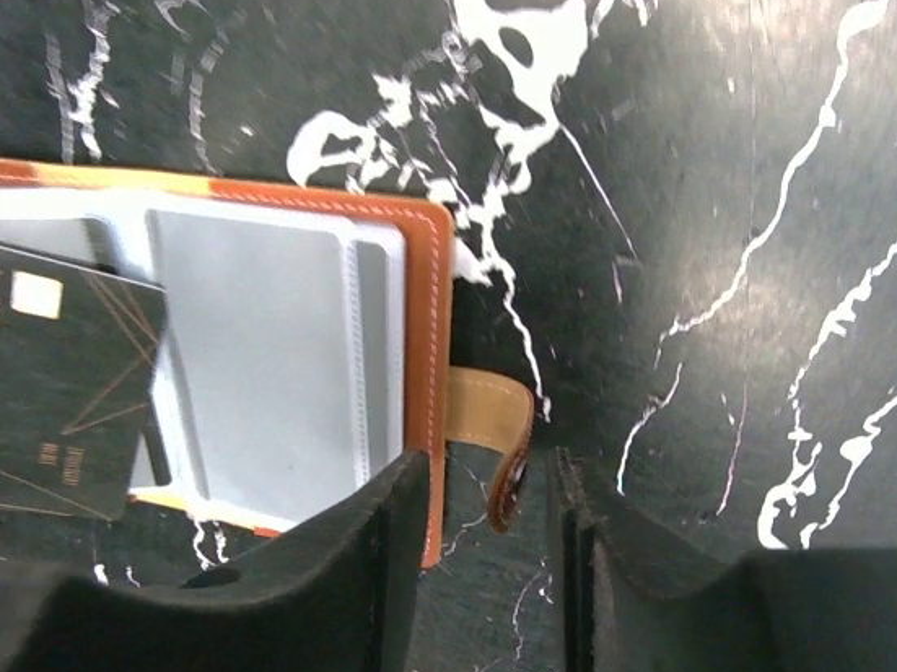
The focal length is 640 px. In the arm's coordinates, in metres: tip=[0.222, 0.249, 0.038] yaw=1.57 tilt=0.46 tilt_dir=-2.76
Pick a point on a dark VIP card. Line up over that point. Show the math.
Dark VIP card: at (82, 327)
Spot straight below the gripper: (503, 416)
Gap right in the picture ≈ -0.104 m
Gap up in the picture ≈ 0.022 m
Picture right, in the arm's axes = (cos(yaw), sin(yaw)) = (cos(1.57), sin(1.57)) = (0.001, 1.000)
Picture up, in the arm's axes = (-sin(yaw), cos(yaw)) = (-1.000, 0.001)
Move = gap right × picture right + gap up × picture up = -0.104 × (0.001, 1.000) + 0.022 × (-1.000, 0.001) = (-0.022, -0.104) m
New position = tip + move = (0.222, 0.249) + (-0.022, -0.104) = (0.200, 0.145) m
Length of the move = √((-0.022)² + (-0.104)²) = 0.106 m
Lined up before the move (within 0.02 m)? 0.106 ≥ 0.02, so no
